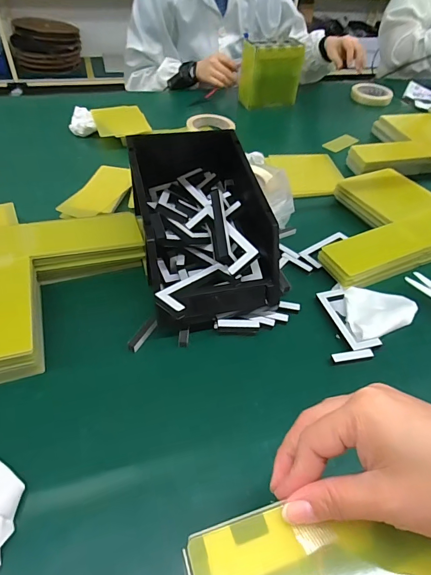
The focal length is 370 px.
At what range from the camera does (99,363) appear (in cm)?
43.0

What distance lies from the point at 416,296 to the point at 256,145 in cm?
68.6

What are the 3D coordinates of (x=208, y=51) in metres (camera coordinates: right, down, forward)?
(-0.021, -0.653, 1.030)

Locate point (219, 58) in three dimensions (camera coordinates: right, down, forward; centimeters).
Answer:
(1.0, -58.1, 94.4)

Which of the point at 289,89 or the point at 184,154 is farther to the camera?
the point at 289,89

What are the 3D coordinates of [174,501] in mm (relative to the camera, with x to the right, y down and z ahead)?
(-37, 191, 332)

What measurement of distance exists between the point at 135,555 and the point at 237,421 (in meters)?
0.15

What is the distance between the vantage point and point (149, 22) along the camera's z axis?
3.238ft

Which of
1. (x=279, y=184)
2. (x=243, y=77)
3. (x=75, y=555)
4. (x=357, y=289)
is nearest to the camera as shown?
(x=75, y=555)

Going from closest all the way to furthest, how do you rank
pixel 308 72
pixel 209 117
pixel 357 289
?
pixel 357 289, pixel 209 117, pixel 308 72

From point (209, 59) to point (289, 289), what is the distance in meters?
0.73

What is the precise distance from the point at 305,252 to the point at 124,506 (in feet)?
1.34

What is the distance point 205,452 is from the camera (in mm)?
367

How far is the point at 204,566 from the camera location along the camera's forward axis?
18.6 centimetres

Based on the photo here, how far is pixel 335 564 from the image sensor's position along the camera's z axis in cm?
18.9

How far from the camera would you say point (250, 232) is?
1.673ft

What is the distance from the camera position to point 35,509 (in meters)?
0.32

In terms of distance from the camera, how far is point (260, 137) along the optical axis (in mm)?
1036

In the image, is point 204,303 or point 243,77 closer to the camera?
point 204,303

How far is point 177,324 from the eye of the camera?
1.517 ft

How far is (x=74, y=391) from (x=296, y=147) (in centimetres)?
99.5

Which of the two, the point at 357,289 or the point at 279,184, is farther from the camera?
the point at 279,184

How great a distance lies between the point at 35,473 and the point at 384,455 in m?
0.31
